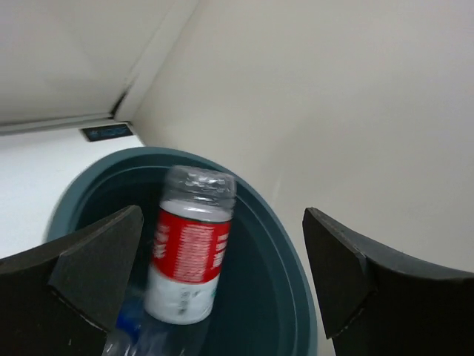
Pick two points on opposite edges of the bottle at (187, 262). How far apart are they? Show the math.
Actual size ≈ 6.3 cm
Endpoints: (153, 256), (220, 268)
Size in pixels = √((220 - 153)² + (268 - 256)²) = 68 px
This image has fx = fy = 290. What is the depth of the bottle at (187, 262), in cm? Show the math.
Depth = focal length × actual size / size in pixels = 290 × 6.3 / 68 = 26.9 cm
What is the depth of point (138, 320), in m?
0.298
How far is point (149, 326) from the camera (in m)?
0.296
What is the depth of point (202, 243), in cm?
25.6
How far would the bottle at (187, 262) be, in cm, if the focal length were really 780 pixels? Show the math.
Depth = focal length × actual size / size in pixels = 780 × 6.3 / 68 = 72.3 cm
